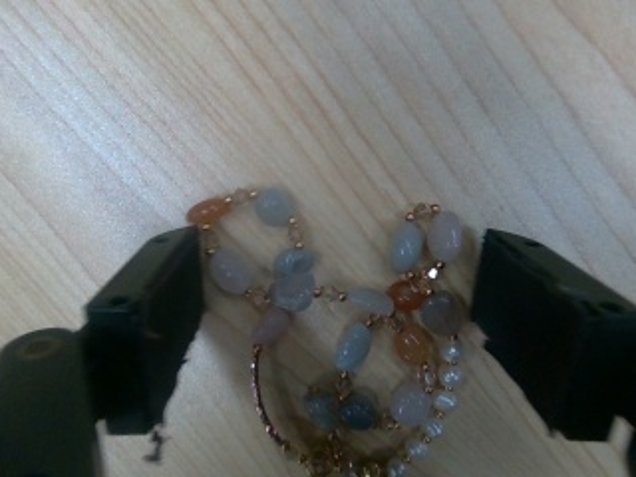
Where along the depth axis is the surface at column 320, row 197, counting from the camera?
10.3 cm
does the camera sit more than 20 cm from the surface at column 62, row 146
no
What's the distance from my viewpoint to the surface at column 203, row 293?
10.3 cm
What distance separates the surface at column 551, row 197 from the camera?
10.5 cm
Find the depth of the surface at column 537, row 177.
10.5 cm
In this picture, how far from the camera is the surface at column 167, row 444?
10.8 cm
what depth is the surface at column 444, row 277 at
10.6 cm
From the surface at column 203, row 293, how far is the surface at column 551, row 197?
8.6 cm
